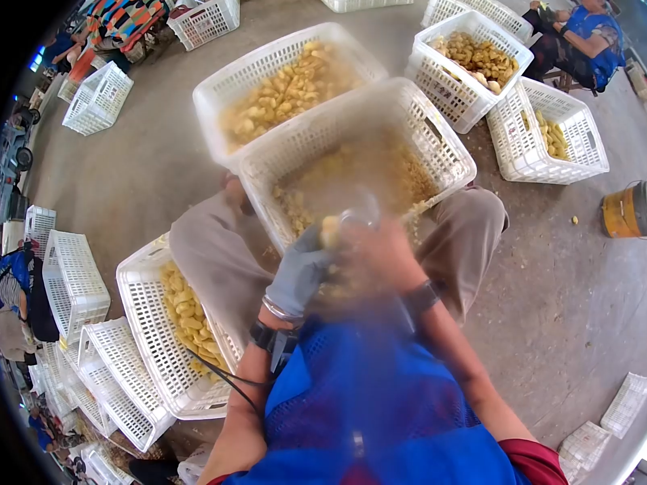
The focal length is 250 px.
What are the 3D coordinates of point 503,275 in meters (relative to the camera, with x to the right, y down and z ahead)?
(0.679, 0.123, 0.760)

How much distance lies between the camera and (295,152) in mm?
706

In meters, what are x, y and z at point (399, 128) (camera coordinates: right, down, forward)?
(0.248, -0.397, 0.762)

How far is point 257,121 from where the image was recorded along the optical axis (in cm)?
72.6

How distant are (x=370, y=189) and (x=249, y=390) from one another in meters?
0.725

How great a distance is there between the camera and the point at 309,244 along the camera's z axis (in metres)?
0.395

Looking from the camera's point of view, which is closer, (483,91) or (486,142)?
(483,91)

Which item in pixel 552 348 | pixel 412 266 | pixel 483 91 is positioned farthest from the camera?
pixel 552 348

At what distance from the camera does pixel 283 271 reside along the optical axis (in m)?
0.356

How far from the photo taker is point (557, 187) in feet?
2.444

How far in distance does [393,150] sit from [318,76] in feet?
1.238

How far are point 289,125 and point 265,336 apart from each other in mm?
480

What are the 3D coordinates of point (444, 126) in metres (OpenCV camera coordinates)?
(0.297, -0.303, 0.533)

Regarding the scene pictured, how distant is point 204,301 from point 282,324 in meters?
0.167

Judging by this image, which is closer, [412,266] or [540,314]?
[412,266]

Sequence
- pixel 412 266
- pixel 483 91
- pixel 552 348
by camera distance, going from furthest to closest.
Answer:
pixel 552 348 → pixel 483 91 → pixel 412 266

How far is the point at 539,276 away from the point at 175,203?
1535mm

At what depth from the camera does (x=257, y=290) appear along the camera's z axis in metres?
0.443

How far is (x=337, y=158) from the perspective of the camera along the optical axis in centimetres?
82.0

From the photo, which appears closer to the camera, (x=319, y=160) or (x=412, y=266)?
(x=412, y=266)

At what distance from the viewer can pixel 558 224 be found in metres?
0.748

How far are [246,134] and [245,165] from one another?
0.652 feet

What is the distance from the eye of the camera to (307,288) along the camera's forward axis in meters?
0.362
